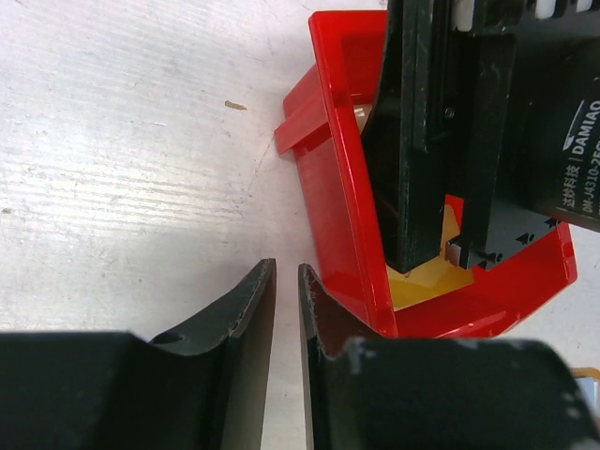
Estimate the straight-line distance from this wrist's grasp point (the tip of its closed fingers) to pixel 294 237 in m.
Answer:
0.07

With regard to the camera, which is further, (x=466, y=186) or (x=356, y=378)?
(x=466, y=186)

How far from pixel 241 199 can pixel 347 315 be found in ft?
0.43

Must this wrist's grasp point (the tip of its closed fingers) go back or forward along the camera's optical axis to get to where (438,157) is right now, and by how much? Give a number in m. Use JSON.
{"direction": "back", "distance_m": 0.022}

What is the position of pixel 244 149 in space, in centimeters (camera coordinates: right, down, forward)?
(-3.1, -4.5, 21.0)

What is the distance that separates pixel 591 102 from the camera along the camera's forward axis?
0.311 feet

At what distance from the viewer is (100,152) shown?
0.18 meters

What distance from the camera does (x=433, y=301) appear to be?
22.6 centimetres

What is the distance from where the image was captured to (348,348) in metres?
0.03

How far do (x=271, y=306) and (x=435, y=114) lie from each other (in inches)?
3.40

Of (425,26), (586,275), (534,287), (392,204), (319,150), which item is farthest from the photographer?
(586,275)

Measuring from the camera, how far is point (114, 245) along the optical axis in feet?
0.61

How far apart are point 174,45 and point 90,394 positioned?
207 mm

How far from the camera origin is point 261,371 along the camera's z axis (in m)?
0.11

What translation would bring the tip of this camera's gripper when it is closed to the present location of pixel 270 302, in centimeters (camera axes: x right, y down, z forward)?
(-0.5, 0.9, -1.6)

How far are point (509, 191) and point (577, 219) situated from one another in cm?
2.0

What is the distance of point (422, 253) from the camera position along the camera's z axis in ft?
0.48

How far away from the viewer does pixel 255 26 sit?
8.37 inches

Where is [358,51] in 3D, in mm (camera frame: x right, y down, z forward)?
(25, -75, 154)

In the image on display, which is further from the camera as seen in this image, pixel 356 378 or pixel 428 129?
pixel 428 129

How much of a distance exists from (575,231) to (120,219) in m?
0.34

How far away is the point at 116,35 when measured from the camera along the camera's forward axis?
188 mm

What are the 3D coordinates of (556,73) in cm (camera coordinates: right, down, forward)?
(7.4, -4.4, 10.4)

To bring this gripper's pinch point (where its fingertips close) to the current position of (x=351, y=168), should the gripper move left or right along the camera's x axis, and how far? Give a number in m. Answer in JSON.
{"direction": "right", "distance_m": 0.025}

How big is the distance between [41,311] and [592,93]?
0.23 metres

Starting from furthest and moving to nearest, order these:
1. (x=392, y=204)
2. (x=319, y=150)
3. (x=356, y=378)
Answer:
1. (x=319, y=150)
2. (x=392, y=204)
3. (x=356, y=378)
